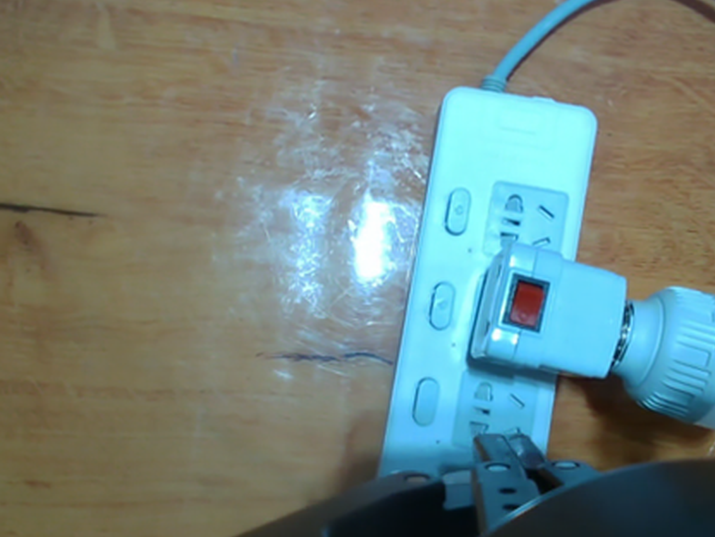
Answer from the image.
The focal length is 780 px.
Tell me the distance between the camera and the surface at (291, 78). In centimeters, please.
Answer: about 38.1cm
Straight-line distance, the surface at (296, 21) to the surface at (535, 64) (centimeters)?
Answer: about 11.9cm
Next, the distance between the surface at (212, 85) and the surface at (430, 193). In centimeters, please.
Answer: about 12.3cm
